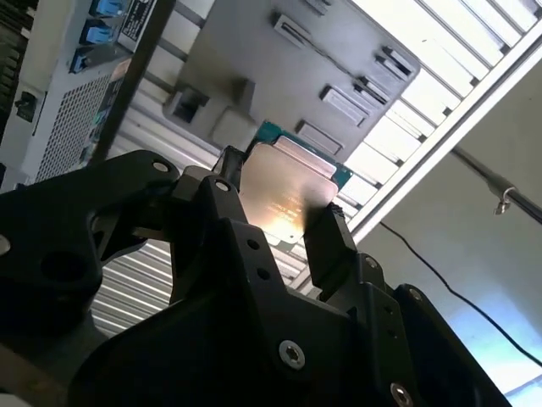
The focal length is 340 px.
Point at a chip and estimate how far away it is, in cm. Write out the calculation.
Pixel: (284, 190)
Edges: (245, 163), (322, 209)
Size in pixels = √((322 − 245)² + (209 − 163)²) = 90 px
Real size ≈ 3.9 cm
Distance from the camera = focal length × real size / size in pixels = 340 × 3.9 / 90 = 14.7 cm
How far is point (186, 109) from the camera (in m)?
0.359
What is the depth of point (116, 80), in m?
0.332
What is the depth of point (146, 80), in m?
0.373
